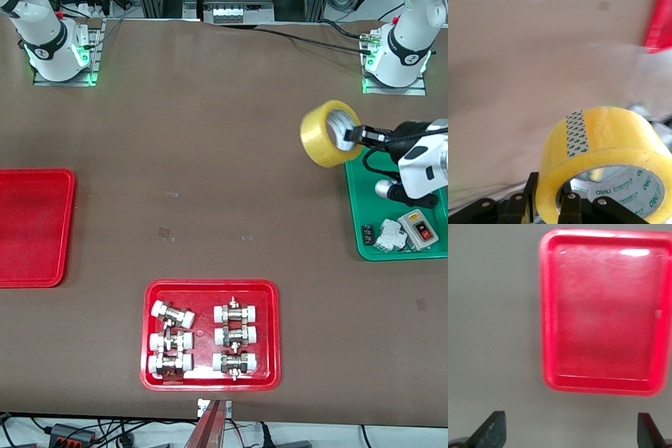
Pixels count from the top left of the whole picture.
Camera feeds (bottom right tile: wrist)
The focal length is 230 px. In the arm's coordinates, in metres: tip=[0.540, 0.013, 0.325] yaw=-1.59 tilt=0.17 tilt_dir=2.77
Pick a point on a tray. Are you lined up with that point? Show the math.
Tray: pixel (604, 311)
Going straight down, the gripper lands at: (590, 322)
Error right in the picture ≈ 0.029 m
Error up in the picture ≈ 0.024 m
Picture right, in the arm's axes = (cos(yaw), sin(yaw)) = (cos(-1.59), sin(-1.59)) = (-0.019, -1.000)
Picture up, in the arm's axes = (-sin(yaw), cos(yaw)) = (1.000, -0.019)
Move = error right * picture right + error up * picture up = 0.029 * (-0.019, -1.000) + 0.024 * (1.000, -0.019) = (0.023, -0.029) m
Target = tip + move = (0.540, 0.013) + (0.023, -0.029) = (0.563, -0.016) m
Length of the move = sqrt(0.023^2 + (-0.029)^2) = 0.037 m
Lined up (within 0.02 m)? 0.037 >= 0.02, so no
